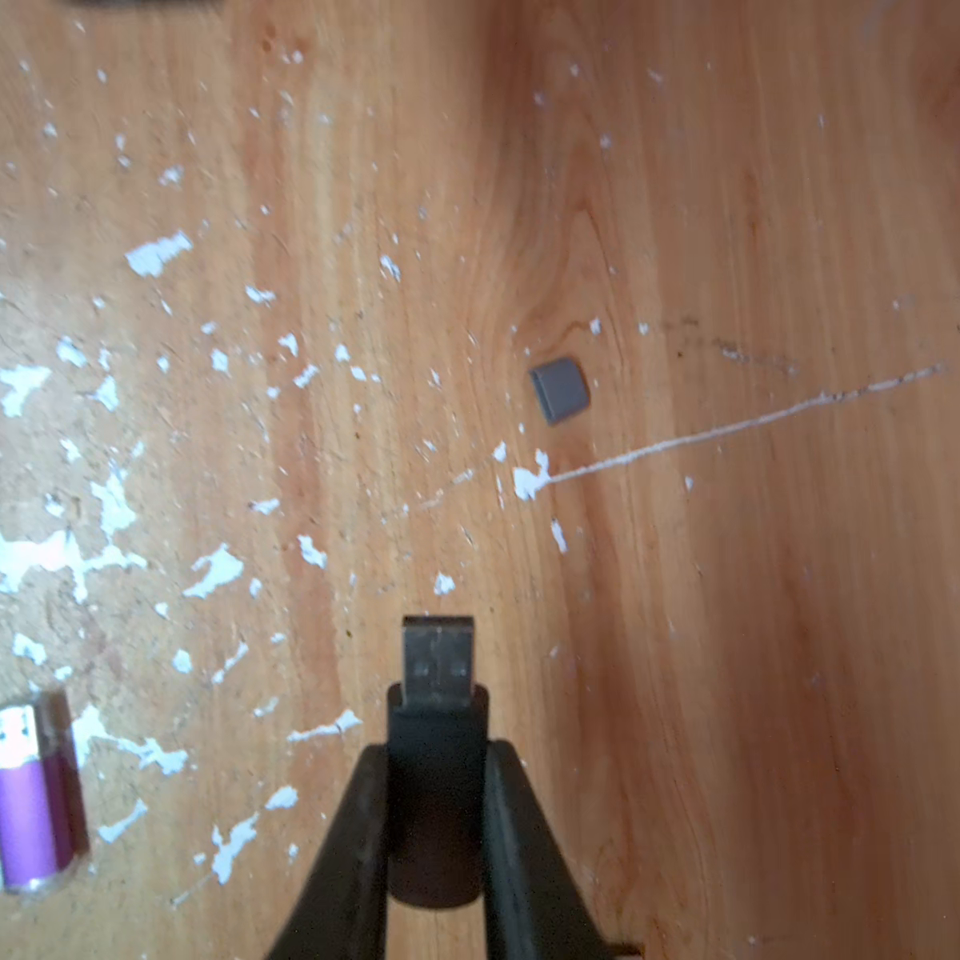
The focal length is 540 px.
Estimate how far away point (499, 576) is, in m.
0.186
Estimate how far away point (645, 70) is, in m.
0.204
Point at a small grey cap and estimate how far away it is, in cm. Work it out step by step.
Position in the image: (558, 378)
Edge pixels: (551, 361), (570, 416)
Span in the image = sqrt((570 - 551)**2 + (416 - 361)**2) = 58 px
True span ~ 1.9 cm
Depth = focal length * true span / span in the image = 540 * 1.9 / 58 = 17.7 cm
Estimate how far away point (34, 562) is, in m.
0.165
